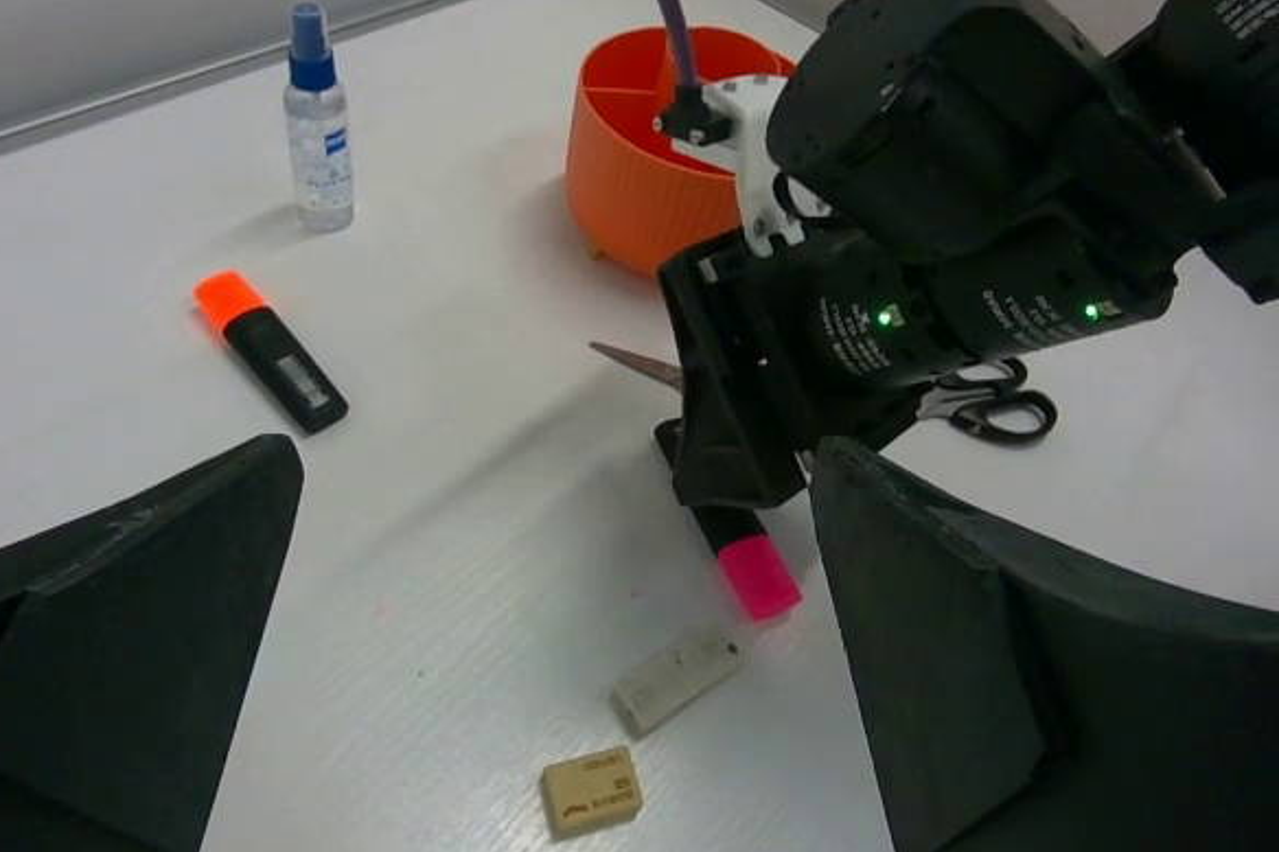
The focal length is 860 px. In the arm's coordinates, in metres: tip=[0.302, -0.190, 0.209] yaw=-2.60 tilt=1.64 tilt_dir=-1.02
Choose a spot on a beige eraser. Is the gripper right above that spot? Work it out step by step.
Beige eraser: pixel (594, 787)
Where the gripper would land: (488, 813)
Gap right in the picture ≈ 0.037 m
Gap up in the picture ≈ 0.007 m
Picture right, in the arm's axes = (cos(yaw), sin(yaw)) = (cos(-2.60), sin(-2.60)) = (-0.857, -0.516)
Picture up, in the arm's axes = (-sin(yaw), cos(yaw)) = (0.516, -0.857)
Move = gap right · picture right + gap up · picture up = 0.037 · (-0.857, -0.516) + 0.007 · (0.516, -0.857) = (-0.028, -0.025) m
Target = tip + move = (0.302, -0.190) + (-0.028, -0.025) = (0.274, -0.215) m
Distance to move = √((-0.028)² + (-0.025)²) = 0.038 m
Lined up (within 0.02 m)? 0.038 ≥ 0.02, so no
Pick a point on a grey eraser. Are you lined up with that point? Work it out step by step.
Grey eraser: pixel (677, 680)
Where the gripper would land: (488, 813)
Gap right in the picture ≈ 0.070 m
Gap up in the picture ≈ 0.049 m
Picture right, in the arm's axes = (cos(yaw), sin(yaw)) = (cos(-2.60), sin(-2.60)) = (-0.857, -0.516)
Picture up, in the arm's axes = (-sin(yaw), cos(yaw)) = (0.516, -0.857)
Move = gap right · picture right + gap up · picture up = 0.070 · (-0.857, -0.516) + 0.049 · (0.516, -0.857) = (-0.035, -0.078) m
Target = tip + move = (0.302, -0.190) + (-0.035, -0.078) = (0.267, -0.268) m
Distance to move = √((-0.035)² + (-0.078)²) = 0.085 m
Lined up (within 0.02 m)? 0.085 ≥ 0.02, so no
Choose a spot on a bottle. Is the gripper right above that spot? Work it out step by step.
Bottle: pixel (318, 119)
Where the gripper would land: (488, 813)
Gap right in the picture ≈ -0.114 m
Gap up in the picture ≈ 0.294 m
Picture right, in the arm's axes = (cos(yaw), sin(yaw)) = (cos(-2.60), sin(-2.60)) = (-0.857, -0.516)
Picture up, in the arm's axes = (-sin(yaw), cos(yaw)) = (0.516, -0.857)
Move = gap right · picture right + gap up · picture up = -0.114 · (-0.857, -0.516) + 0.294 · (0.516, -0.857) = (0.249, -0.193) m
Target = tip + move = (0.302, -0.190) + (0.249, -0.193) = (0.551, -0.383) m
Distance to move = √(0.249² + (-0.193)²) = 0.315 m
Lined up (within 0.02 m)? 0.315 ≥ 0.02, so no
